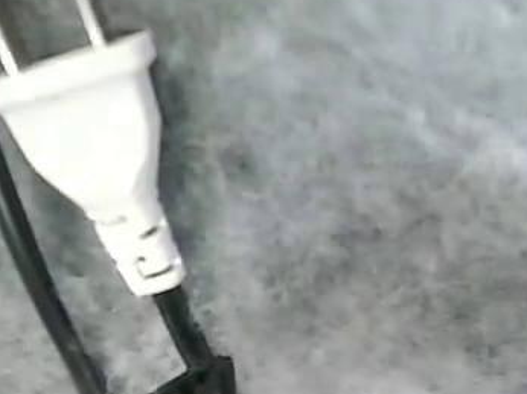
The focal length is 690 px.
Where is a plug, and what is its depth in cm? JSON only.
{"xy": [81, 111], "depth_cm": 9.3}
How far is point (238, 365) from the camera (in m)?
0.126
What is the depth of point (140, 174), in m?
0.098
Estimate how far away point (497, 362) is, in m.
0.123
